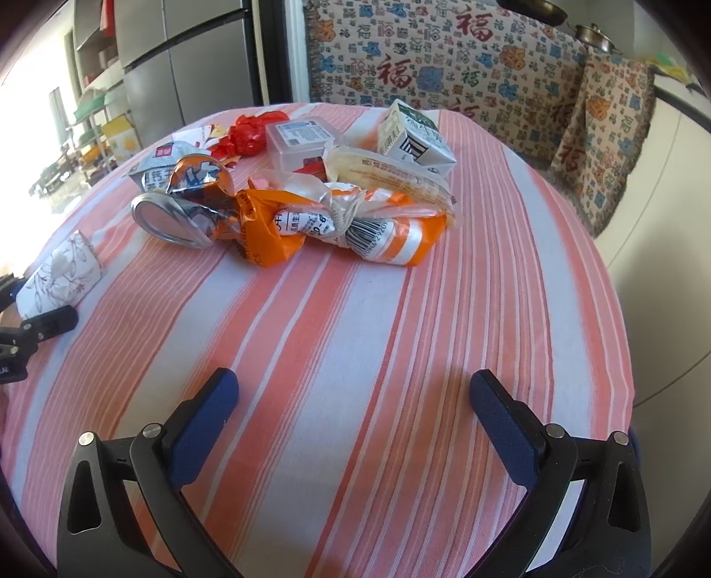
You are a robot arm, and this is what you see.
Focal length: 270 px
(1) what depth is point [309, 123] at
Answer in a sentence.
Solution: It's about 8.5in away.
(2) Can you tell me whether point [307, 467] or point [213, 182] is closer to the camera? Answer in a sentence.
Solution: Point [307, 467] is closer to the camera.
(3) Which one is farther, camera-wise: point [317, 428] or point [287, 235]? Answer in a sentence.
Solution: I'd go with point [287, 235].
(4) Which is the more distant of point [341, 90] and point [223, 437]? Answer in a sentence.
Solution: Point [341, 90] sits farther back.
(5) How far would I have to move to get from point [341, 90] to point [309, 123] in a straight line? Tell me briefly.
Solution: Somewhere around 29.6in.
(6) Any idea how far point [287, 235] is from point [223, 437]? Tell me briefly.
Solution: About 3.7in apart.
